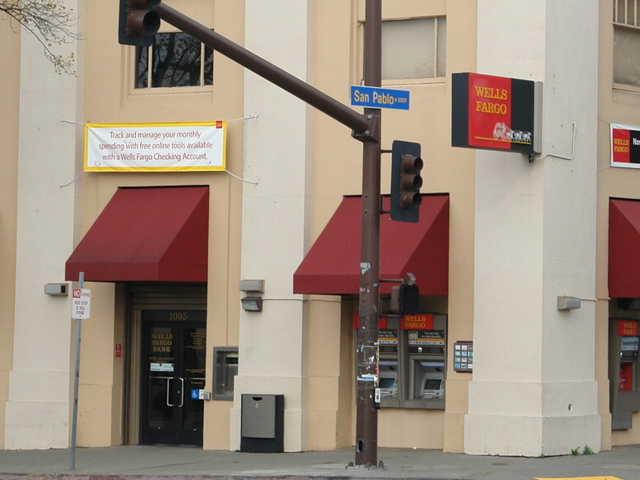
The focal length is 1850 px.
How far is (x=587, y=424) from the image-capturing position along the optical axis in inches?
1153

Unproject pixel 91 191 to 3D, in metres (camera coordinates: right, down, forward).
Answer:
(-4.04, -0.87, 33.59)

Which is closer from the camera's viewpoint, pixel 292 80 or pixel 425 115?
pixel 292 80

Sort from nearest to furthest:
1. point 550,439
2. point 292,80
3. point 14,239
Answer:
point 292,80 < point 550,439 < point 14,239

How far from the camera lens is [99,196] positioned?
33548mm

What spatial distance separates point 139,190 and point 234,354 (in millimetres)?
3450

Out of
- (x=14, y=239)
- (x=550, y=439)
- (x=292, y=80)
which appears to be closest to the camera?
(x=292, y=80)

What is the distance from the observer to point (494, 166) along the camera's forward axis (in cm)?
2941

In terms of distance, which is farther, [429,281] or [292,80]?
[429,281]

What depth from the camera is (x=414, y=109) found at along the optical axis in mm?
30500

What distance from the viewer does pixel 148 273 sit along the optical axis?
31551 millimetres

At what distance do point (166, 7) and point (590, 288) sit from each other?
11.3 m

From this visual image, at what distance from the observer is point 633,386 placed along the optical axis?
31.0m

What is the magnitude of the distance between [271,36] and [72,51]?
4063mm

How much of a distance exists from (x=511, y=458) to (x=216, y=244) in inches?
271

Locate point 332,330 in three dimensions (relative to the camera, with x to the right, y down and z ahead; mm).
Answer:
(223, 1499, 31122)

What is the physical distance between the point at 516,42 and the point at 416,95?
6.89 feet

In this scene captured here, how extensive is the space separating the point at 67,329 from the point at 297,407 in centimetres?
475

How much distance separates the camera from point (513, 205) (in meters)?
29.2

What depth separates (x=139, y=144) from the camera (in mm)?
32871

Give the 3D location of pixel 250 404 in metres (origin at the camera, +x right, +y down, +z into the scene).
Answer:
(-1.13, 2.73, 31.29)

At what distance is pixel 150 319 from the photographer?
110 ft
